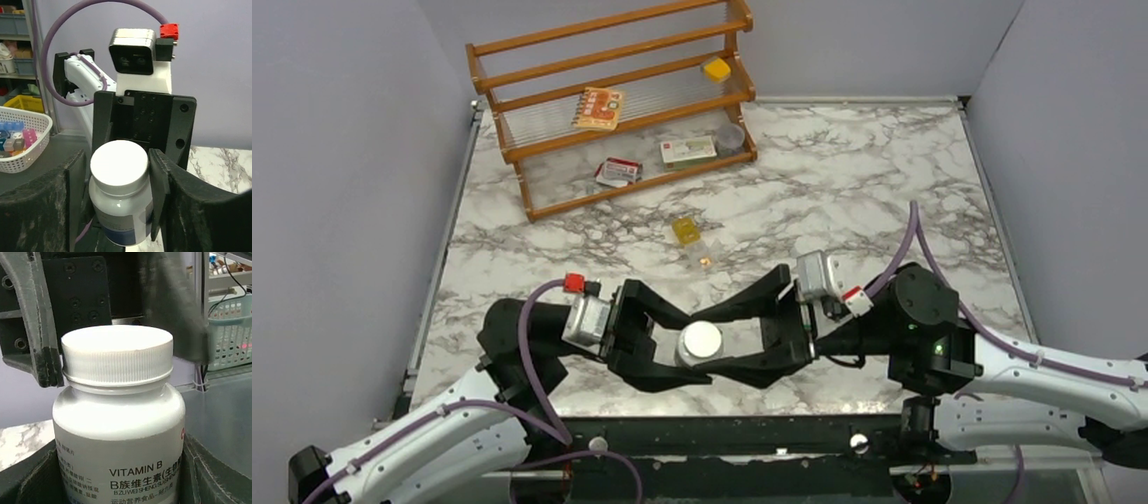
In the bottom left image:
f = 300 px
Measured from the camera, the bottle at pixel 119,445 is 9.4 centimetres away.
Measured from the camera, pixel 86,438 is 9.5 centimetres away.
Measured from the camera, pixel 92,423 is 9.5 centimetres away.
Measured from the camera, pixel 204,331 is 10.4 centimetres away.
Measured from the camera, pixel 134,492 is 10.0 centimetres away.
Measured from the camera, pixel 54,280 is 16.0 centimetres away.
